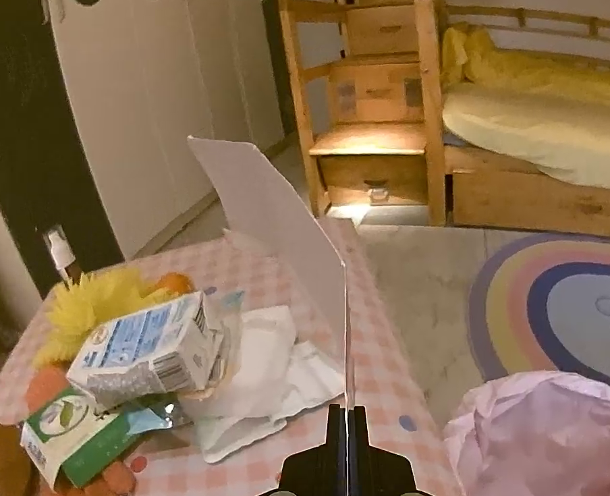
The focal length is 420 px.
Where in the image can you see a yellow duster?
[77,305]

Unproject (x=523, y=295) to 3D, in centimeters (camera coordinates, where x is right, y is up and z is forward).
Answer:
(56.7, -10.8, 97.3)

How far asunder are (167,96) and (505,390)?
1.648 meters

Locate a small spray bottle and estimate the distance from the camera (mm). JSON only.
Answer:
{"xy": [60, 258], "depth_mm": 508}

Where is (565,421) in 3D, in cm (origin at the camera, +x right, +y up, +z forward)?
(33.5, -21.3, 42.4)

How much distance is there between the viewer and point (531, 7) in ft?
6.360

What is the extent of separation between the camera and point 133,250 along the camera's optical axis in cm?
149.2

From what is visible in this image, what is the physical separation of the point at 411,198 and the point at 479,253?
0.404 metres

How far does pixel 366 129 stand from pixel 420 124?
0.696 ft

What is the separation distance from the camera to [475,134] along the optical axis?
3.792ft

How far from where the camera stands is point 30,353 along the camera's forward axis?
16.30 inches

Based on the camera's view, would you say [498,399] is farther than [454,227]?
No

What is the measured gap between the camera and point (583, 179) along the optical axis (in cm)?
107.5

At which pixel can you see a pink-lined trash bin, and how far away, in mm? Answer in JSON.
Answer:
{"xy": [556, 467], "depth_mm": 430}

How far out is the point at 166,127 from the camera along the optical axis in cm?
162.3

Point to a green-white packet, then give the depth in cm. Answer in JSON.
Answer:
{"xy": [77, 431], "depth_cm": 24.7}

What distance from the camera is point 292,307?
1.284 ft

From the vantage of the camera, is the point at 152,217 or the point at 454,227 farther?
the point at 152,217

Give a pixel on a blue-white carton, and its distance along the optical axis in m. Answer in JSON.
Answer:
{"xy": [151, 346], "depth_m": 0.256}

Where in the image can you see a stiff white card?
[286,222]

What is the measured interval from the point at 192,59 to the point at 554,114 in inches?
59.26

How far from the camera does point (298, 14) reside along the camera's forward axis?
1.281 m

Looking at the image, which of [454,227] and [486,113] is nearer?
[486,113]
